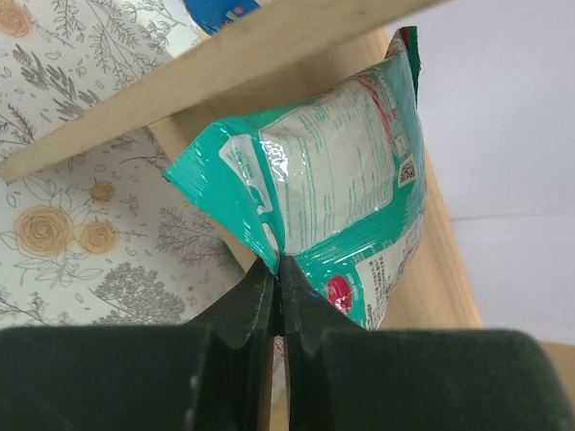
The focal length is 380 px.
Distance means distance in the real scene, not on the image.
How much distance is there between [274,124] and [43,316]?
10.12 inches

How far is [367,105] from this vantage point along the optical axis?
166 millimetres

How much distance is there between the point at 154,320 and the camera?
13.72 inches

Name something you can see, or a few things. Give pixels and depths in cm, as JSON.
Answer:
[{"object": "teal candy bag", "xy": [337, 177], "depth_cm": 15.0}]

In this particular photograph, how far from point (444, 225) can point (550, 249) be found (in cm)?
59.7

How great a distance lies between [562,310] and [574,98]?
40.1 cm

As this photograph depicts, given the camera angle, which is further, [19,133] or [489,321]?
[489,321]

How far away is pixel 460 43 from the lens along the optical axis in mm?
511

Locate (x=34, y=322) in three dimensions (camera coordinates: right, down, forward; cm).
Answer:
(-18.9, 8.0, 27.5)

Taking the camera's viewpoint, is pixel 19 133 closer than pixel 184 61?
No

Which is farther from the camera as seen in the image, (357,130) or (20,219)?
(20,219)

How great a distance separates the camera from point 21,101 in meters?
0.277

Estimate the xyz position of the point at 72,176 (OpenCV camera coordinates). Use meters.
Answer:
(-0.174, -0.032, 0.301)

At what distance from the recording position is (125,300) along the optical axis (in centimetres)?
32.8

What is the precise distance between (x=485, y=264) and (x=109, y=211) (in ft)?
2.578

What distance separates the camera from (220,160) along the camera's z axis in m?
0.117

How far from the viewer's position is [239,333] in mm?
73

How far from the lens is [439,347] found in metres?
0.033
